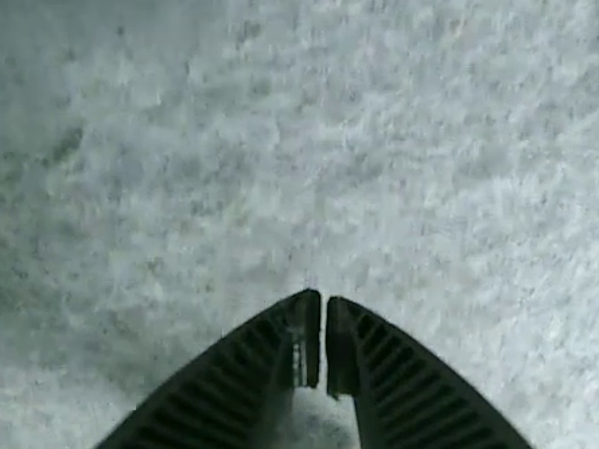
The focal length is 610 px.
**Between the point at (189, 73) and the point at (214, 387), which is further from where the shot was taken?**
the point at (189, 73)

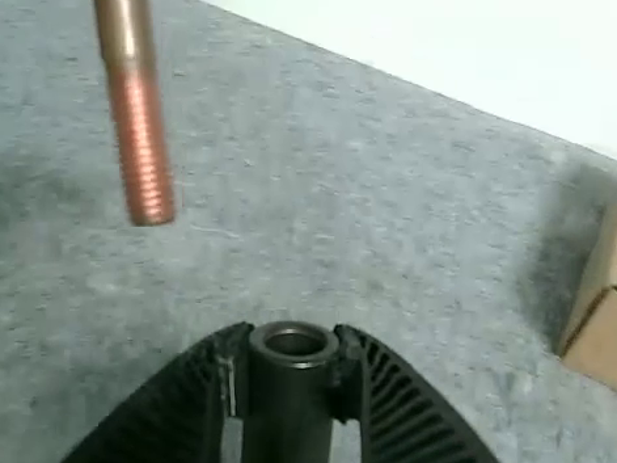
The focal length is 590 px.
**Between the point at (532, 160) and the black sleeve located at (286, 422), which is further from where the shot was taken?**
the point at (532, 160)

